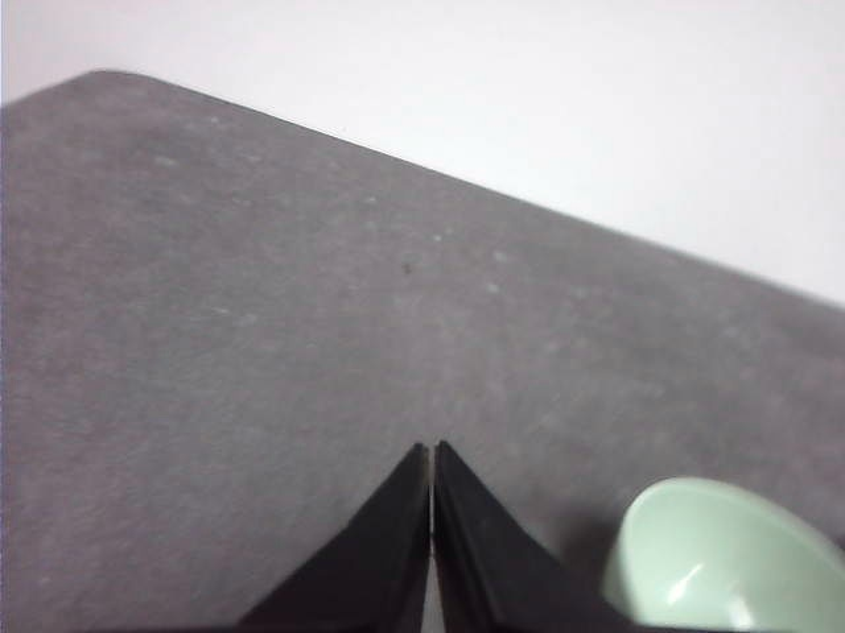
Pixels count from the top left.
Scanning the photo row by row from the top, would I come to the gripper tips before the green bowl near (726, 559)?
Yes.
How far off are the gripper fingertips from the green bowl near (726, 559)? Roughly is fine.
It measures 0.23 meters.
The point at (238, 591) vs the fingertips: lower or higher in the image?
The point at (238, 591) is lower in the image.
